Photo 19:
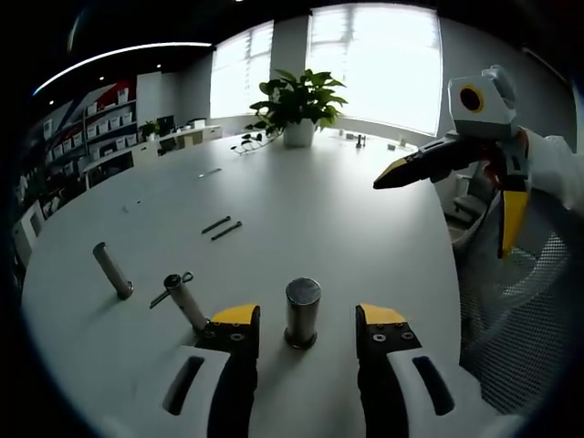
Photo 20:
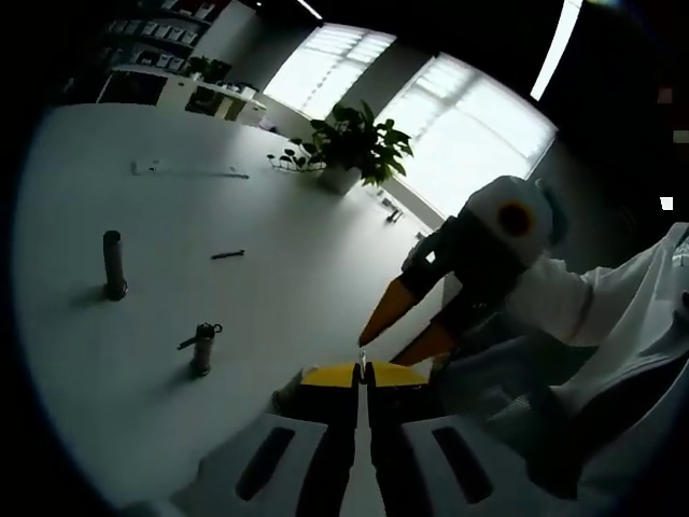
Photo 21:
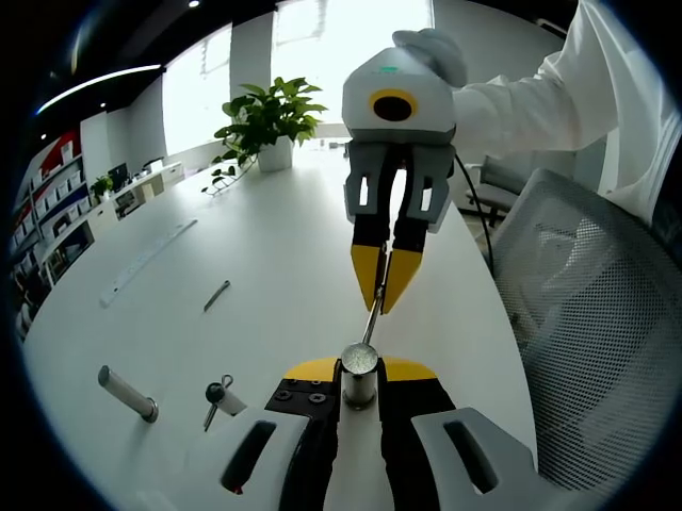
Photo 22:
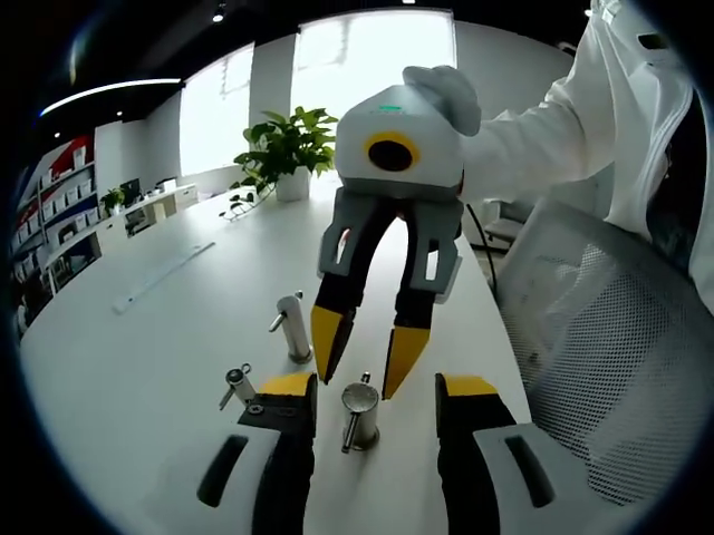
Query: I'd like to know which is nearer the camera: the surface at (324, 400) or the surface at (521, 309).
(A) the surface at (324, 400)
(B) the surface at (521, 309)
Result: A
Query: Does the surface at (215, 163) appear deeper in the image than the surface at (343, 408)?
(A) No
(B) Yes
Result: B
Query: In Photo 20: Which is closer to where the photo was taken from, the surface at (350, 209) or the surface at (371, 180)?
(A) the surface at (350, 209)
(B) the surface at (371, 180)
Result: A
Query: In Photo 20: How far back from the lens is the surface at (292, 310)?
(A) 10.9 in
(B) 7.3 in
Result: A
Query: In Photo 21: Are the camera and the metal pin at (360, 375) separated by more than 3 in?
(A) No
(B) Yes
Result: B
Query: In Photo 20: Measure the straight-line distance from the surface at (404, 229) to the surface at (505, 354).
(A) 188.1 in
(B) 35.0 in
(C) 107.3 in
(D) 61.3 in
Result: B
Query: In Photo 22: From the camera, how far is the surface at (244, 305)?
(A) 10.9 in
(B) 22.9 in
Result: A
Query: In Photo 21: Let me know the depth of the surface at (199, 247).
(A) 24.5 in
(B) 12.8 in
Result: B
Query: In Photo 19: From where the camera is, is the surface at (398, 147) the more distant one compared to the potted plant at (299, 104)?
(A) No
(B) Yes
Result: B
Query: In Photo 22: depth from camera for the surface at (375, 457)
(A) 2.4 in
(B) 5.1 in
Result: B
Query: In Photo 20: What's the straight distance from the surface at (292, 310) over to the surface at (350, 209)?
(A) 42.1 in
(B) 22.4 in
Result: B
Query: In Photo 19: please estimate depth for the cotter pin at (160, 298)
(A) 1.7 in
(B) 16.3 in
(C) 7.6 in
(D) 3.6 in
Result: D
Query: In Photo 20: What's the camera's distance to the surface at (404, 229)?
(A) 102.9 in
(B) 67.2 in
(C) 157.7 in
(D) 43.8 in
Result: D
